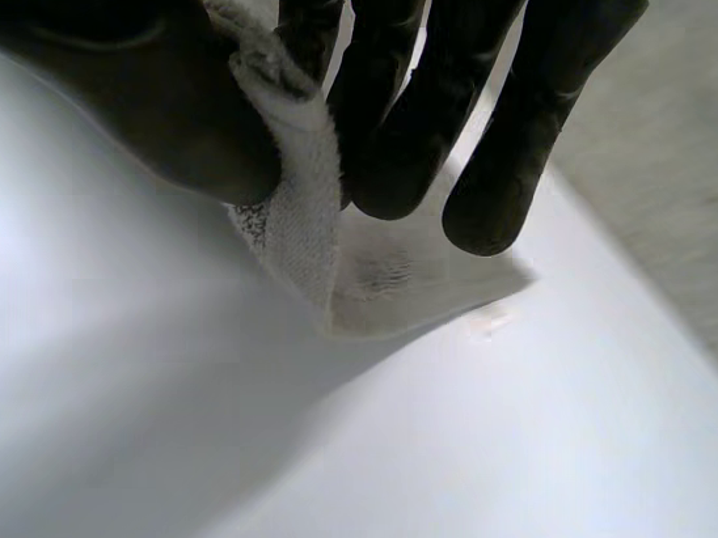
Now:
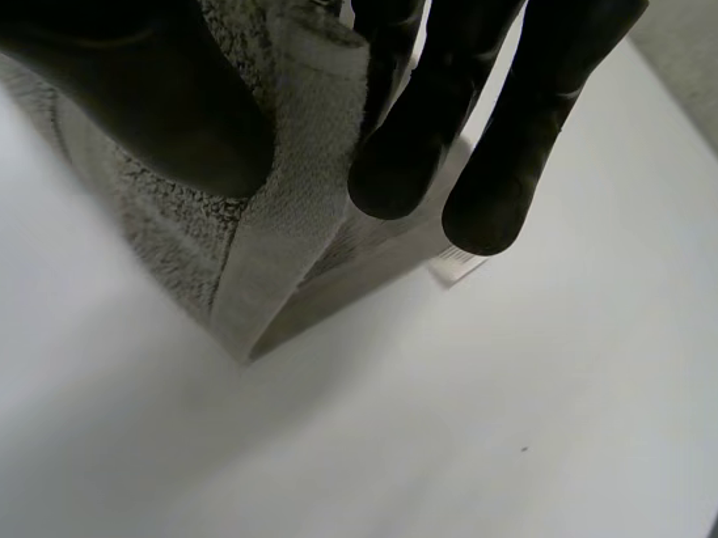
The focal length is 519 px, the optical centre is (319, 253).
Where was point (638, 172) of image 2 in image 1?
[597, 323]
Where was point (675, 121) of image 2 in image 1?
[615, 261]
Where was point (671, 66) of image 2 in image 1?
[603, 207]
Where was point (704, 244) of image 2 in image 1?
[671, 399]
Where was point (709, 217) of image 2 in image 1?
[667, 366]
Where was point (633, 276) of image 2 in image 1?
[619, 456]
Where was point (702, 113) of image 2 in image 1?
[638, 253]
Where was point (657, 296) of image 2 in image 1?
[646, 477]
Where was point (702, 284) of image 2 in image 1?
[682, 450]
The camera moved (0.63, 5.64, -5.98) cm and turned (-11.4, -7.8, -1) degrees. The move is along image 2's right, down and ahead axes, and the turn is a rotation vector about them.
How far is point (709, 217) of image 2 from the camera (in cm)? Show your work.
Match in image 1: (667, 366)
Lens distortion: small
Corrected for the turn = (667, 366) rotated by (11.4, 7.8, 1) degrees = (768, 274)
Shift in x = 768 - 709 = 59 px
Pixels from centre = 768 - 319 = 449 px
Depth = (focal length * move right - pixels from centre * move ahead) / shift = (519 * 0.63 - 449 * (-5.98)) / 59 = (326.97 - (-2685.02)) / 59 = 3011.99 / 59 = 51.1 cm
